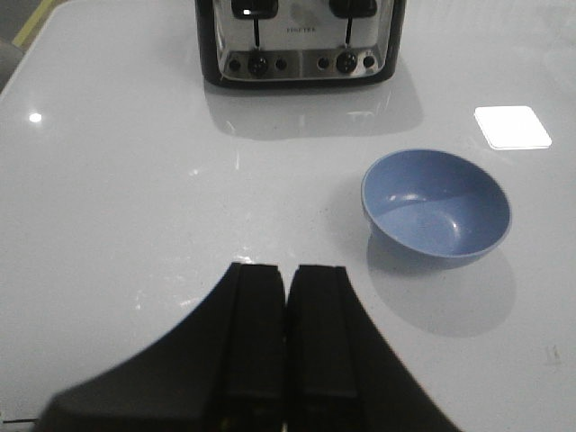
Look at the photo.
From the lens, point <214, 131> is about 22 inches away.
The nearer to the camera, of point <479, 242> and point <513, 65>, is point <479, 242>.
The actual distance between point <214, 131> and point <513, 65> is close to 18 inches.
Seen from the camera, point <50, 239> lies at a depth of 18 inches.
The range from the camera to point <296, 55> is 23 inches.
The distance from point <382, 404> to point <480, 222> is 16 inches.
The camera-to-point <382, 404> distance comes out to 3 inches.
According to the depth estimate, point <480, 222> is 17 inches from the camera.
